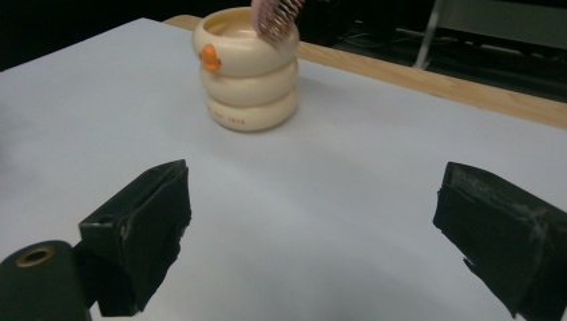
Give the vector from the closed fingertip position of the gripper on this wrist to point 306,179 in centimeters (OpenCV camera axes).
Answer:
(1.2, 1.1, 14.8)

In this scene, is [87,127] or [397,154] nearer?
[397,154]

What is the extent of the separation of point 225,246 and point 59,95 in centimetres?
32.5

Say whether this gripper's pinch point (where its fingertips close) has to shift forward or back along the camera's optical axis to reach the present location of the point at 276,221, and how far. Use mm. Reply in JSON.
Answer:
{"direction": "forward", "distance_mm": 118}

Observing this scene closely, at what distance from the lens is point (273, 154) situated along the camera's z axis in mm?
285

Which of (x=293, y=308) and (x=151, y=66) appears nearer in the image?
(x=293, y=308)

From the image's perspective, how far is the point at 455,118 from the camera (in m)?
0.318

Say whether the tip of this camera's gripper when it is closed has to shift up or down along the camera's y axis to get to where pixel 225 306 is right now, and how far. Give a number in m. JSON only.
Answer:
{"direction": "down", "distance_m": 0.088}

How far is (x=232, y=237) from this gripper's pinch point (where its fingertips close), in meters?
0.130

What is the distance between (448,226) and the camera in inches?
3.34

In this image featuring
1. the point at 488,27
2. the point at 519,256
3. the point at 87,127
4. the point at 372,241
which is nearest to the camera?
the point at 519,256

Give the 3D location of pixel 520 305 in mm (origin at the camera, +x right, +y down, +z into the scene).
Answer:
(52, 32, 63)

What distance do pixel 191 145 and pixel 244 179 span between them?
0.247 feet

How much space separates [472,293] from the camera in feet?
0.616

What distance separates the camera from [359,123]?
0.315m

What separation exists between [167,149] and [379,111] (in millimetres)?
232

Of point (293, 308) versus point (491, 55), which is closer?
point (293, 308)

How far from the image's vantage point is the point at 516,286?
2.53 inches

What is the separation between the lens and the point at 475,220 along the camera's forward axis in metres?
0.075

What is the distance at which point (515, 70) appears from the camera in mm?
1572

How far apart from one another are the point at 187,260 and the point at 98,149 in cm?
17.0

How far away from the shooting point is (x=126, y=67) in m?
0.421

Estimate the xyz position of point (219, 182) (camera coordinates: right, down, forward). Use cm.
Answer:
(-5.6, 2.0, 26.0)

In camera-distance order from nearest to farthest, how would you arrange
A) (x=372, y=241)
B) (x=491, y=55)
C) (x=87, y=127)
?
1. (x=372, y=241)
2. (x=87, y=127)
3. (x=491, y=55)

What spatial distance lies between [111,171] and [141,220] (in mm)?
246

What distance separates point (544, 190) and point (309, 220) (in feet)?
0.661

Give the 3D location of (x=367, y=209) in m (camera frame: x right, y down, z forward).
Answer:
(0.068, 0.040, 0.236)
